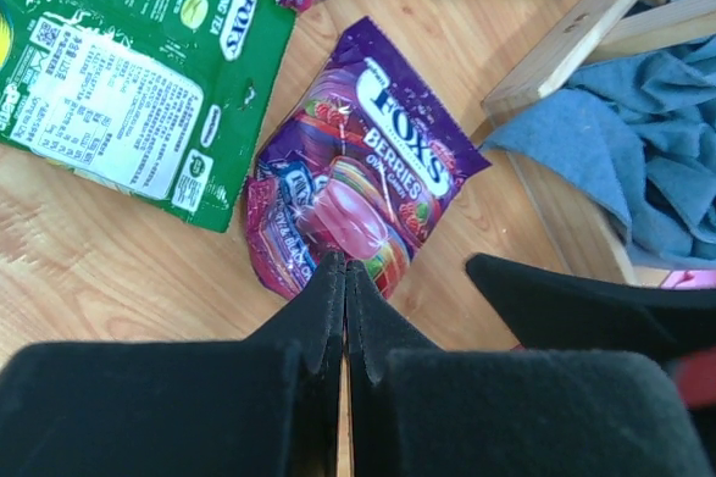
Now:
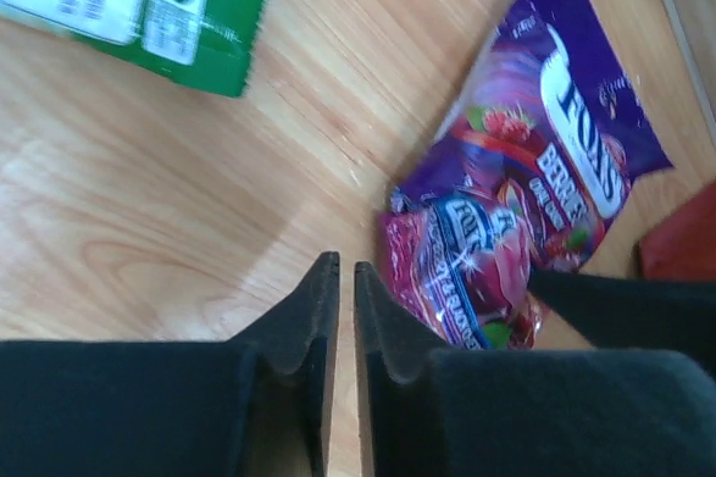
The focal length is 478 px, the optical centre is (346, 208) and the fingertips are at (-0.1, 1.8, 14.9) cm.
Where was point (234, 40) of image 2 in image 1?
[225, 200]
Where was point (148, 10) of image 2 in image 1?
[177, 181]
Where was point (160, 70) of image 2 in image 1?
[178, 215]
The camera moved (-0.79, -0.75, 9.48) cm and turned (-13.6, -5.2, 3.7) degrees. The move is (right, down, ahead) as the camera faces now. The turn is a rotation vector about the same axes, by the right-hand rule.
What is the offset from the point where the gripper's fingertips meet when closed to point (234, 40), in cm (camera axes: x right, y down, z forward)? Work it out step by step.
Same point in image 1: (225, 200)
Lens distortion: small
Without the rotation = (225, 200) rotated by (13.6, 5.2, -3.7) degrees = (263, 92)
Parallax in y = 92 - 40 = 52 px
Pixels from centre = 92 - 208 = -116 px
Depth = (focal length * move down - pixels from centre * move ahead) / parallax = (478 * (-0.75) - (-116) * 9.48) / 52 = (-358.5 - (-1099.68)) / 52 = 741.18 / 52 = 14.3 cm
Right of the camera = (x - centre x) * depth / focal length = (234 - 346) * 14.3 / 478 = -3.4 cm
Down from the camera = (y - centre y) * depth / focal length = (40 - 208) * 14.3 / 478 = -5.0 cm
Offset = (right, down, depth) - fingertips = (-3.4, -5.0, 14.3) - (-0.1, 1.8, 14.9) = (-3.3, -6.8, -0.6) cm
Would closing now pinch that exact spot? no
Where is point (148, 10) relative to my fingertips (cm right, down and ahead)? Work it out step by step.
Same point in image 1: (177, 181)
Lens distortion: small
Without the rotation = (177, 181) rotated by (13.6, 5.2, -3.7) degrees = (214, 76)
Parallax in x = 214 - 148 = 66 px
Pixels from centre = 214 - 346 = -132 px
Depth = (focal length * move right - pixels from centre * move ahead) / parallax = (478 * (-0.79) - (-132) * 9.48) / 66 = (-377.62 - (-1251.36)) / 66 = 873.74 / 66 = 13.2 cm
Right of the camera = (x - centre x) * depth / focal length = (148 - 346) * 13.2 / 478 = -5.5 cm
Down from the camera = (y - centre y) * depth / focal length = (10 - 208) * 13.2 / 478 = -5.5 cm
Offset = (right, down, depth) - fingertips = (-5.5, -5.5, 13.2) - (-0.1, 1.8, 14.9) = (-5.4, -7.3, -1.7) cm
Would closing now pinch that exact spot? no
